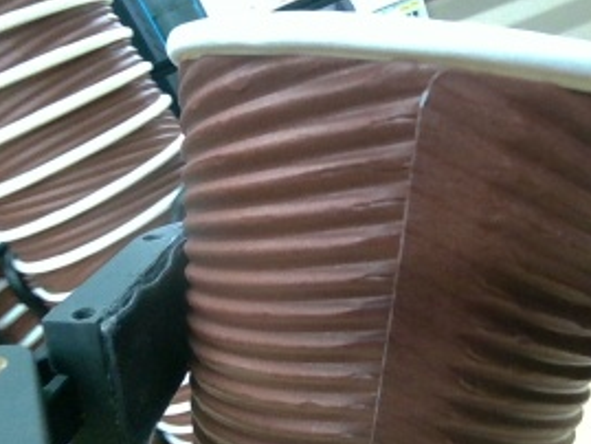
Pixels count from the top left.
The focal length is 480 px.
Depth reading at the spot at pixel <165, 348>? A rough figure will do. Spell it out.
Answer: Eight centimetres
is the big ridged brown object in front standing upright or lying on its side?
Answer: it's upright, with its white rim at the top.
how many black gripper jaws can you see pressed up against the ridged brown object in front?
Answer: there's just one in view, on the left.
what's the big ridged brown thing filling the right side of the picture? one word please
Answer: cup
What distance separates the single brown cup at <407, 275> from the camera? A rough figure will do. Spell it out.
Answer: Six centimetres
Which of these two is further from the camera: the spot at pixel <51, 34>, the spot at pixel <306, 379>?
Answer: The spot at pixel <51, 34>
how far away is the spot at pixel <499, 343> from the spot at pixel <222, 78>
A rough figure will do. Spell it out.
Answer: Five centimetres
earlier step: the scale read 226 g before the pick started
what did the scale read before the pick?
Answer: 226 g
